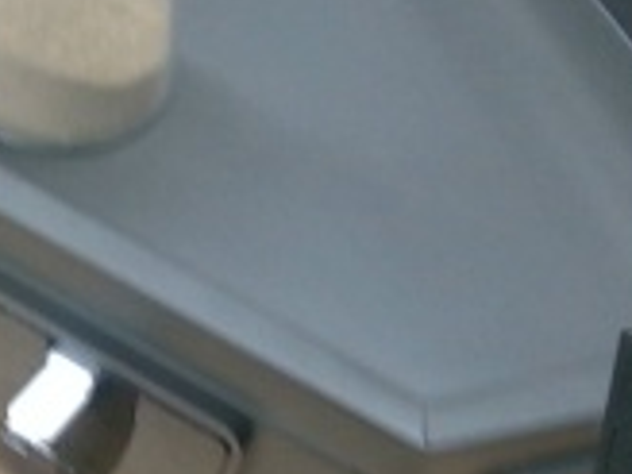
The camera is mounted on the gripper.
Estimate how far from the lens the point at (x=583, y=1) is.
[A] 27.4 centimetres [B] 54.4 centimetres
[A] 27.4 centimetres
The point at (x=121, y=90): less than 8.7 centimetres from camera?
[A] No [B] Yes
[A] No
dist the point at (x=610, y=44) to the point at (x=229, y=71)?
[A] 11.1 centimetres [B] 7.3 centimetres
[A] 11.1 centimetres
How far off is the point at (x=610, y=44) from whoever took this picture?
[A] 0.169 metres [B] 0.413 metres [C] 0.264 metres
[C] 0.264 metres
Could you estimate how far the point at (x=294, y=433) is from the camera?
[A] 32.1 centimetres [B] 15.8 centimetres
[B] 15.8 centimetres
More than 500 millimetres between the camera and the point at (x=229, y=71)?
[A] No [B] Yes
[A] No
